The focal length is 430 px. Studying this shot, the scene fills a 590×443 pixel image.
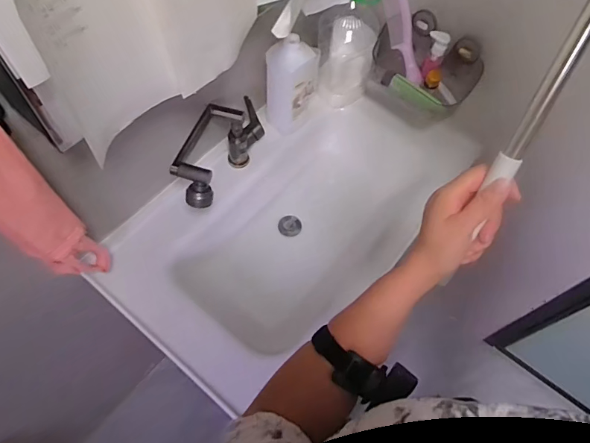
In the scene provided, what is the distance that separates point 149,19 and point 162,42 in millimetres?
32

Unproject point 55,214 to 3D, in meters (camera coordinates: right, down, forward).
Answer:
(-0.347, -0.010, 0.620)

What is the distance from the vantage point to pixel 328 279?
1.02 m

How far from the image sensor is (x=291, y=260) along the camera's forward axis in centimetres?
101.9

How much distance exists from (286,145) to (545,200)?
3.120 feet

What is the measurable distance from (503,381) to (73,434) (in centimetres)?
145.3

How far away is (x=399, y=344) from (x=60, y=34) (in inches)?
58.53

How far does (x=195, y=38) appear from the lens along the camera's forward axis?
0.56m

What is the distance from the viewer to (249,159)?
0.99 m

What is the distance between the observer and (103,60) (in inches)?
19.24

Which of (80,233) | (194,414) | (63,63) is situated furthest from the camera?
(194,414)

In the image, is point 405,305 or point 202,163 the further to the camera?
point 202,163

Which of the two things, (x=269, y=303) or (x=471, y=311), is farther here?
(x=471, y=311)

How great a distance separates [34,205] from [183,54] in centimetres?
28.2

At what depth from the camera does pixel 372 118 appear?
1.07 metres

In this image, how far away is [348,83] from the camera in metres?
1.05

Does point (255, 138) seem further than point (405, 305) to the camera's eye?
Yes

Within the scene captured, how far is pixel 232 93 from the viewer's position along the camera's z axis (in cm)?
93.1

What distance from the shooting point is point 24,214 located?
0.56 metres

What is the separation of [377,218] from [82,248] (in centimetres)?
66.0

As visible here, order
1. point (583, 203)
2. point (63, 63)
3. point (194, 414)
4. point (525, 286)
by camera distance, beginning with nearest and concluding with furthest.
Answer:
point (63, 63) → point (583, 203) → point (525, 286) → point (194, 414)

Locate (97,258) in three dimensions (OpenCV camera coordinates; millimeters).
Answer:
(-359, 67, 780)

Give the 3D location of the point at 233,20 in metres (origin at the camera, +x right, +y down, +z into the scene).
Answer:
(-0.086, -0.282, 0.602)
